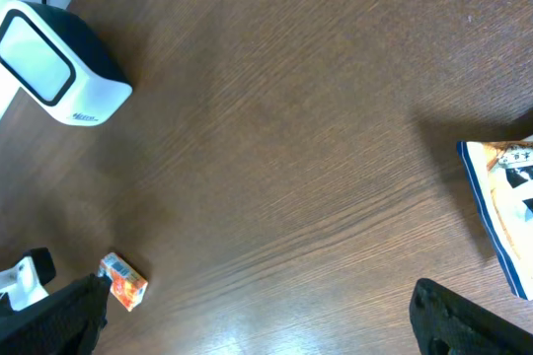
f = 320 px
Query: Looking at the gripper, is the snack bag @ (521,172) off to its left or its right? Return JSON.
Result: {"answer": "right"}
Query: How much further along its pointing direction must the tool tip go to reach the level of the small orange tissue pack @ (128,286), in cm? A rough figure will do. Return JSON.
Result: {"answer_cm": 28}
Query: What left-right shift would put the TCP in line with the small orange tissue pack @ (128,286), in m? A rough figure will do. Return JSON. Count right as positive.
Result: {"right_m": -0.18}
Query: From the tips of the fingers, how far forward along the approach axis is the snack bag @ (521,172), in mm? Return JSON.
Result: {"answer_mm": 124}
